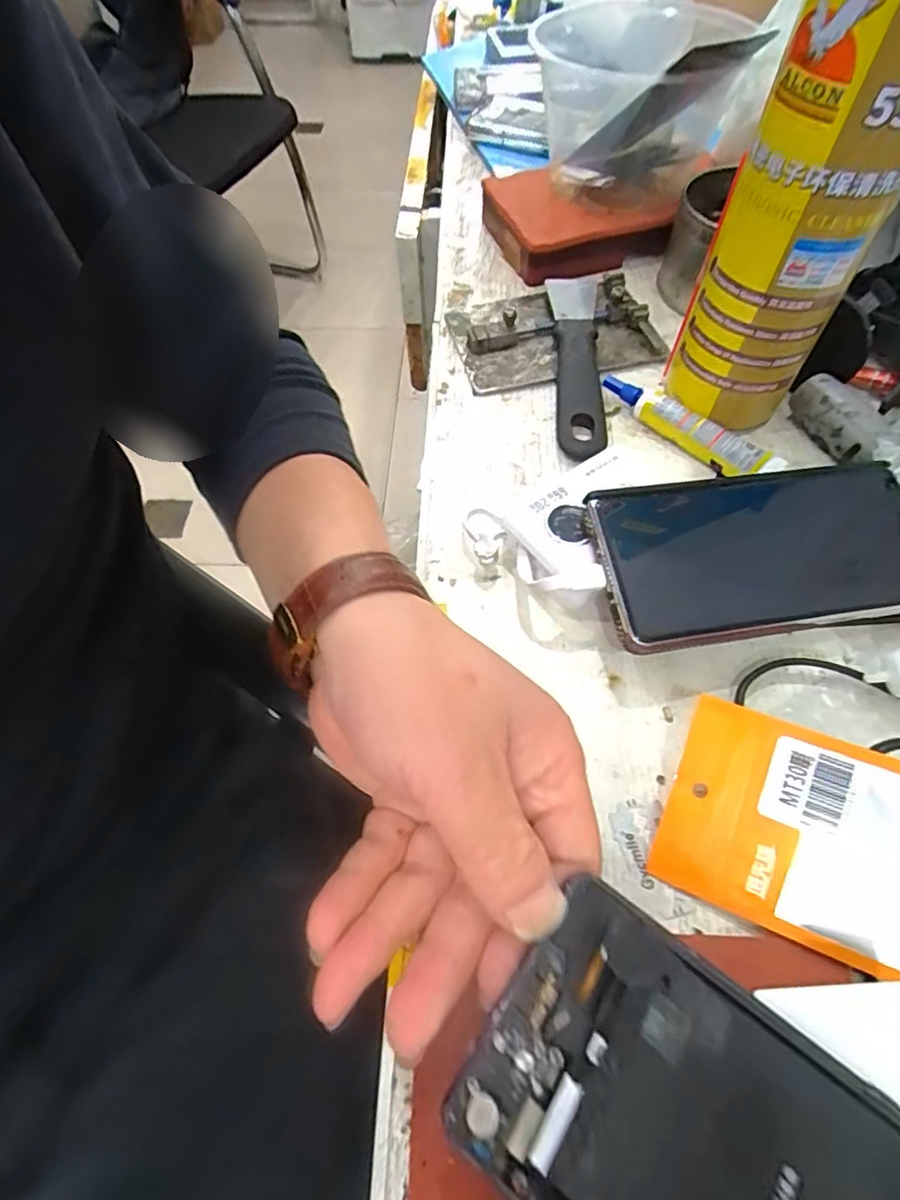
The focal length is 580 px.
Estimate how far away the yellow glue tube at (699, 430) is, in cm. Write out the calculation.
Edge pixels: (603, 377), (771, 472)
Physical size ≈ 11.0 cm
Apparent size = √((771 - 603)² + (472 - 377)²) = 193 px
Distance = focal length × physical size / apparent size = 580 × 11.0 / 193 = 33.1 cm
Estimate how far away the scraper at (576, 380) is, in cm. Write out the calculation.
Edge pixels: (570, 279), (582, 462)
Physical size ≈ 11.4 cm
Apparent size = √((582 - 570)² + (462 - 279)²) = 183 px
Distance = focal length × physical size / apparent size = 580 × 11.4 / 183 = 36.1 cm
